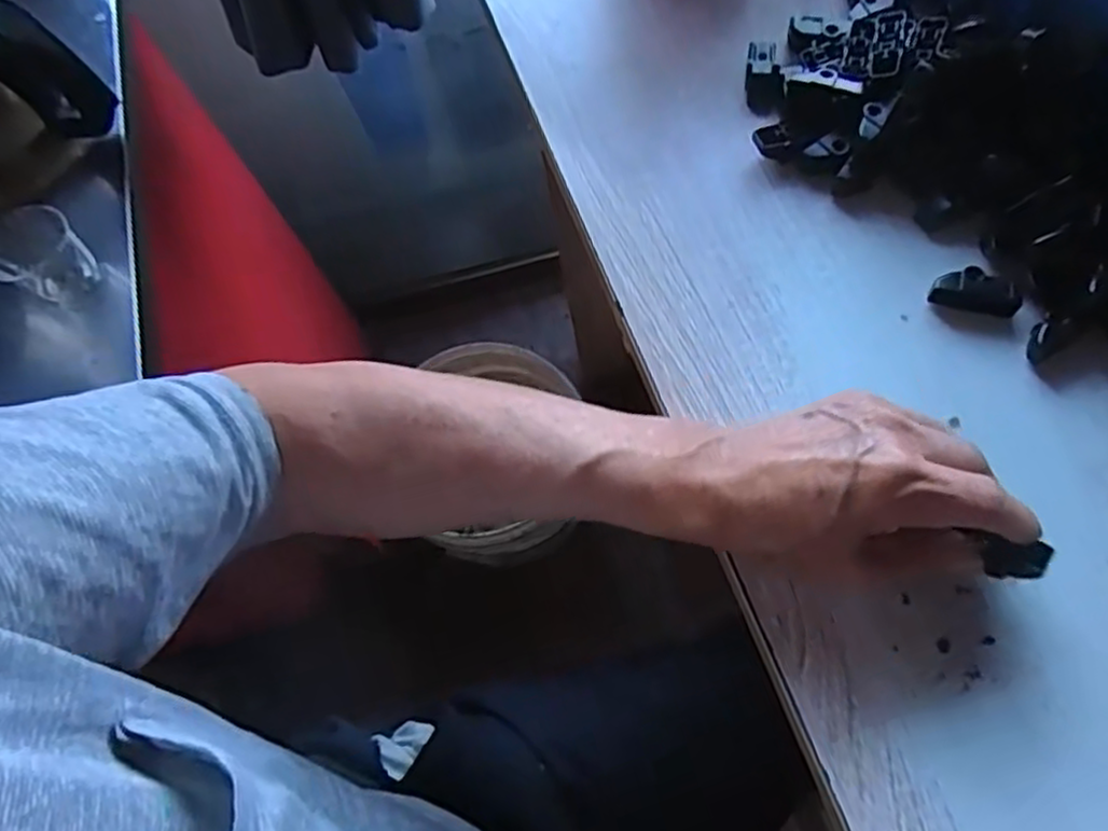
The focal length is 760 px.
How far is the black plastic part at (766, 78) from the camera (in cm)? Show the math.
Opposite edges: (763, 41), (763, 115)
Actual size ≈ 4.7 cm
Apparent size = 115 - 41 = 74 px
Distance from the camera = focal length * actual size / apparent size = 760 * 4.7 / 74 = 48.3 cm
